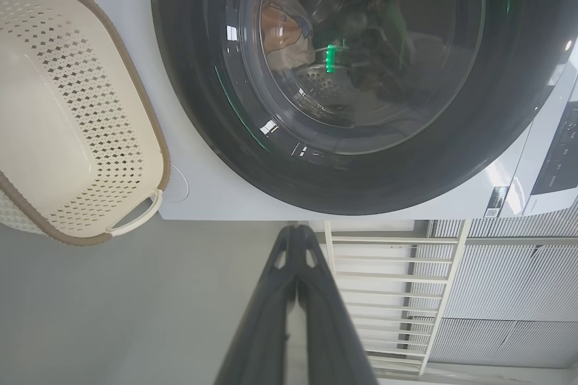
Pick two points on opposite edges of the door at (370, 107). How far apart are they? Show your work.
Actual size ≈ 43.6 cm
Edge pixels: (183, 107), (539, 107)
Size in pixels = 539 - 183 = 356 px
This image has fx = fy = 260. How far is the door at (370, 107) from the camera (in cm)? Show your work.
Distance from the camera = focal length × actual size / size in pixels = 260 × 43.6 / 356 = 31.8 cm
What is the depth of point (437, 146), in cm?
33.6
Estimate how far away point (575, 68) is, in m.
0.28
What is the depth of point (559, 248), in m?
1.43
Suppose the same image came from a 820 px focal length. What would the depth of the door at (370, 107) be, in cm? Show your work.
Distance from the camera = focal length × actual size / size in pixels = 820 × 43.6 / 356 = 100.4 cm
